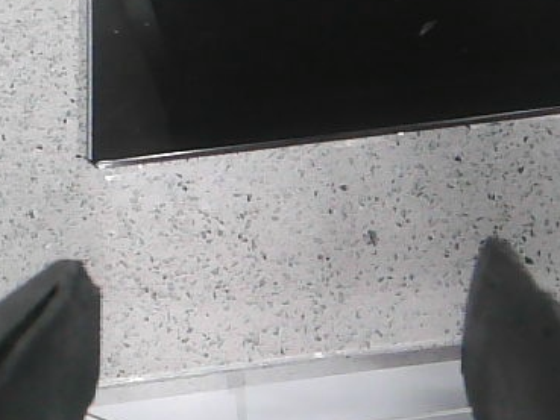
Which of the two, the surface at <235, 294> or the surface at <34, 385>, is further from the camera? -> the surface at <235, 294>
Which is closer: the surface at <478, 299>, the surface at <172, 304>? -> the surface at <478, 299>
What's the depth to the surface at <50, 164>? Measure in cm. -> approximately 31.1 cm
distance camera the surface at <272, 357>
Measure in cm. -> approximately 27.7 cm
How far does the surface at <493, 103> lie from the point of view of this shot? Measure in cm. -> approximately 30.4 cm
